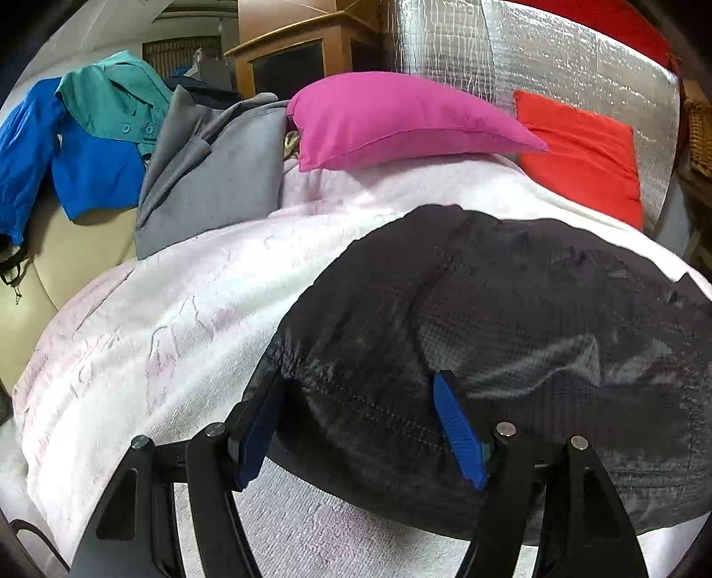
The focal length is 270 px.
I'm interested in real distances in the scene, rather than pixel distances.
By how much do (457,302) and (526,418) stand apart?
0.234 feet

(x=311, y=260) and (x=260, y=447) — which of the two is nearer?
(x=260, y=447)

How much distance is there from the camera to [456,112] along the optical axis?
0.279 meters

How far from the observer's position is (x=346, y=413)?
3.99 inches

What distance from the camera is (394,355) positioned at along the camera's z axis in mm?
120

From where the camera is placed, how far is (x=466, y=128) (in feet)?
0.960

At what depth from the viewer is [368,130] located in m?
0.277

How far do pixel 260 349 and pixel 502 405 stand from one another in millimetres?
151

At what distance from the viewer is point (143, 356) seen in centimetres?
17.9

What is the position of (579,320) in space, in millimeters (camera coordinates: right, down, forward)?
(130, 9, 120)

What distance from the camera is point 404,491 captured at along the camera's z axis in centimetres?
8.4

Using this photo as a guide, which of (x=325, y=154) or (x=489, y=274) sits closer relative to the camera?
(x=489, y=274)

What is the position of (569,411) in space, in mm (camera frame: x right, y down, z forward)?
(95, 48, 88)

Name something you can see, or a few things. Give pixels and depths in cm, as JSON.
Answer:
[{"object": "bed", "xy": [178, 320], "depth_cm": 20.9}]

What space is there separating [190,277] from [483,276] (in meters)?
0.295

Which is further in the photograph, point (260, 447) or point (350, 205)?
point (350, 205)

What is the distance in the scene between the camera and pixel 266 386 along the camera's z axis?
0.095m

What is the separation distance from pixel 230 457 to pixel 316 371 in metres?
0.055
